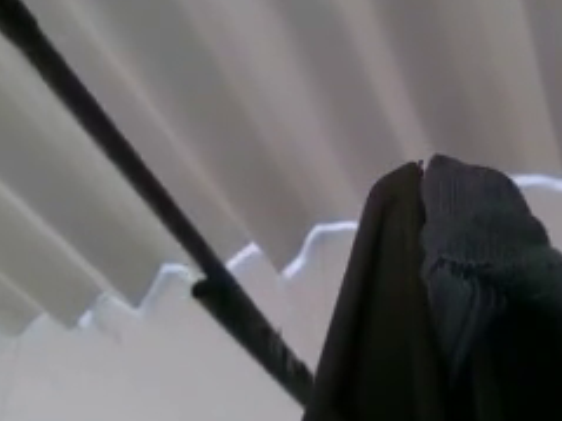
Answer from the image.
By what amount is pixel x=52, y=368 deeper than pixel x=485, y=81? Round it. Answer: Pixel x=52, y=368 is farther by 0.4 m.
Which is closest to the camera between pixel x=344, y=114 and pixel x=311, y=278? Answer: Going with pixel x=344, y=114.
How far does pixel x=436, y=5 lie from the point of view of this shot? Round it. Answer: I'd estimate 1.3 m.
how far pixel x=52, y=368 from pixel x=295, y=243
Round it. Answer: Roughly 0.6 m.
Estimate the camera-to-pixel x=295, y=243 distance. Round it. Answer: Somewhere near 1.7 m.
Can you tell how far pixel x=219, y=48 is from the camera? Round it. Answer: Looks like 1.3 m.
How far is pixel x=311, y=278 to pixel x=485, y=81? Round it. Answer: That's roughly 0.6 m.
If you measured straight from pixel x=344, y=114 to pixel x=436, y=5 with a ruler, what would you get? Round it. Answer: Just about 0.3 m.
